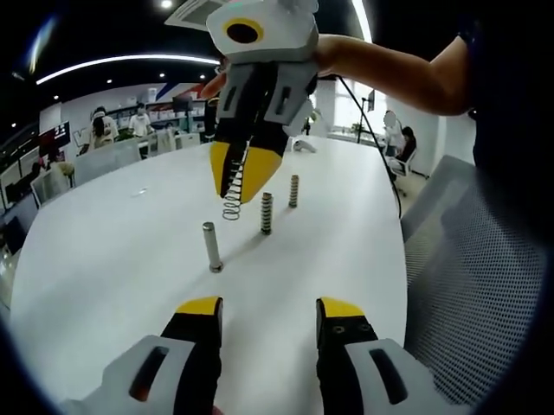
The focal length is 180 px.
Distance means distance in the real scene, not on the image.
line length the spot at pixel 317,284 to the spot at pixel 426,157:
540 centimetres
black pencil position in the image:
no black pencil in this image
